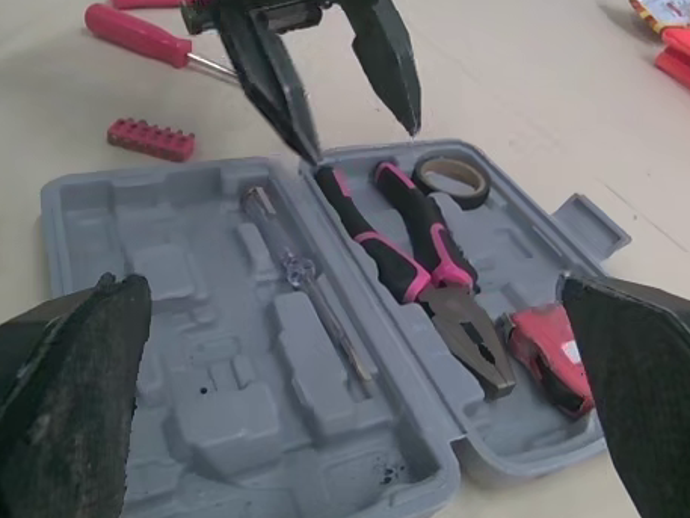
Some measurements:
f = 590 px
Prompt: Give me the depth of the red-handled screwdriver at (141, 32). Use a full sentence.
Response: Judging by eye, the red-handled screwdriver at (141, 32) is 0.399 meters from the camera.

Prompt: What's the camera depth reading for the spot at (162, 390)? Use a full sentence.
Response: The estimated depth of the spot at (162, 390) from the camera is 0.205 meters.

Prompt: How far away from the viewer does the spot at (204, 245) sit? Use a full sentence.
Response: The camera is separated from the spot at (204, 245) by 0.264 meters.

Prompt: Is it the spot at (209, 71) or the spot at (351, 230) that's farther from the camera? Use a full sentence.
Response: Comparing the spot at (209, 71) with the spot at (351, 230), the object at greater depth is the spot at (209, 71).

Prompt: I'd like to know the distance between the red-handled screwdriver at (141, 32) and the spot at (557, 426). Reply in plain English.
Response: Straight-line distance, the red-handled screwdriver at (141, 32) to the spot at (557, 426): 0.356 meters.

Prompt: Which object has the greater depth, the spot at (557, 426) or the spot at (589, 305)? Use a full sentence.
Response: Between the spot at (589, 305) and the spot at (557, 426), the one that lies farther from the camera is the spot at (557, 426).

